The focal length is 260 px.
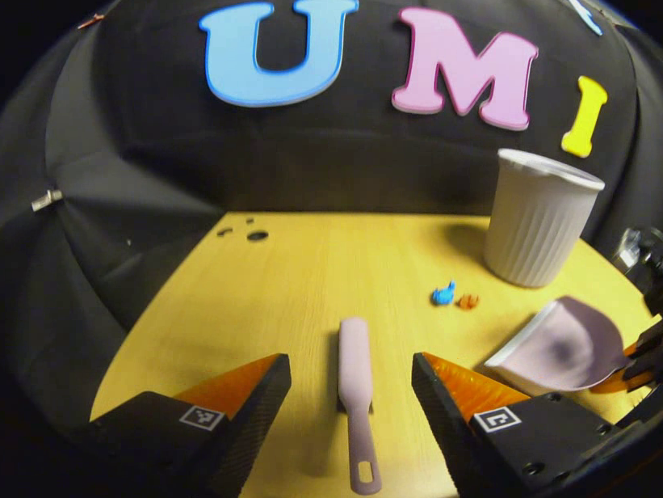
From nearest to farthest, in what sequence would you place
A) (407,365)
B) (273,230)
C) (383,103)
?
1. (407,365)
2. (383,103)
3. (273,230)

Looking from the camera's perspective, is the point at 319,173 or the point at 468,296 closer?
the point at 468,296

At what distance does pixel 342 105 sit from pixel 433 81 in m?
0.200

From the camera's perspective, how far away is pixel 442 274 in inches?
17.85

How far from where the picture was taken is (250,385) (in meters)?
0.111

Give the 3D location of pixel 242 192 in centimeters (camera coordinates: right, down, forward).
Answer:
(-21.5, -15.2, 58.0)

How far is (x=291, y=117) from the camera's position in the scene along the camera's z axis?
45.6cm

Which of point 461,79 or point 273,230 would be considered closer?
point 461,79

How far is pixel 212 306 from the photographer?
39.1cm

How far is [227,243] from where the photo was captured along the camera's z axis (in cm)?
55.7

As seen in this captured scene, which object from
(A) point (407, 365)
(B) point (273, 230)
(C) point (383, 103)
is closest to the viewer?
(A) point (407, 365)

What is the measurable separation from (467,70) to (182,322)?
0.767 m

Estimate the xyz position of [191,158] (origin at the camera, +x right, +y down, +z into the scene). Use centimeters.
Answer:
(-32.5, -22.9, 49.7)

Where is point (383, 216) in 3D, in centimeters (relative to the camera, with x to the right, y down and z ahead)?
(13.6, -9.7, 65.8)

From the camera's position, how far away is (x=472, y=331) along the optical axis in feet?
1.091

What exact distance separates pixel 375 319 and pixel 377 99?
462 millimetres

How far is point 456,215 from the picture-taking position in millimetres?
657

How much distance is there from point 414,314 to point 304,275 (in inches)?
8.19

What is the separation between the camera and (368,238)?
1.853ft

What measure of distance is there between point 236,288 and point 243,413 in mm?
372

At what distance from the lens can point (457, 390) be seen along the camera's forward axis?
9.7 centimetres

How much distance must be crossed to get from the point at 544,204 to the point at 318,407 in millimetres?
470

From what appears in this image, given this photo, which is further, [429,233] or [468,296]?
[429,233]
